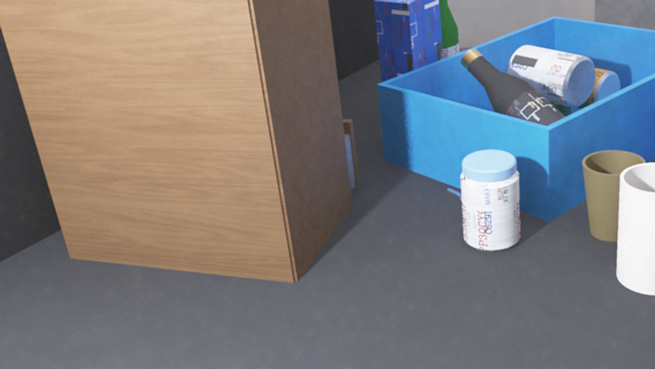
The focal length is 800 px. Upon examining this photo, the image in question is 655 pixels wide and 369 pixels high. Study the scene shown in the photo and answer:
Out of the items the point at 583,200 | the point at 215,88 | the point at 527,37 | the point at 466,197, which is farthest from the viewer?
the point at 527,37

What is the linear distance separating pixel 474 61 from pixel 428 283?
0.389 meters

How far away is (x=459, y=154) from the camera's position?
1.063 m

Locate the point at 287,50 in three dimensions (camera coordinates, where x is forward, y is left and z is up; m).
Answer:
(0.866, 0.043, 0.145)

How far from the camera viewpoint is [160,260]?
0.985 metres

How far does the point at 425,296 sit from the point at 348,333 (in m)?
0.099

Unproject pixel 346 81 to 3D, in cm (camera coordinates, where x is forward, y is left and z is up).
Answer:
(156.1, -3.6, 20.0)

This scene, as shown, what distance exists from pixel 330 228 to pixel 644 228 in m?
0.378

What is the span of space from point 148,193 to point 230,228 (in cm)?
11.0

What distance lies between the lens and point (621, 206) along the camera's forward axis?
31.94 inches

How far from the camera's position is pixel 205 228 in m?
0.934

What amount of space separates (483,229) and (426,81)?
350 mm

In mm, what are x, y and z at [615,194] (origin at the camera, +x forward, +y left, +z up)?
(885, -318, -11)

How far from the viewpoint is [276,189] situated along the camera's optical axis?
34.33 inches

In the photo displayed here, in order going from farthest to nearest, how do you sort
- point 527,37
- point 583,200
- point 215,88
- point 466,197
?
point 527,37, point 583,200, point 466,197, point 215,88

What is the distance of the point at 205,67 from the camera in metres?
0.836

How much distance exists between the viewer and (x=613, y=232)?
912 mm

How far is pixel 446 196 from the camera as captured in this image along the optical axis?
107.1 cm

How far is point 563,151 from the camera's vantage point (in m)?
0.958

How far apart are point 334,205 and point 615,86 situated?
52.5 cm

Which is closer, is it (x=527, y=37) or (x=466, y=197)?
(x=466, y=197)
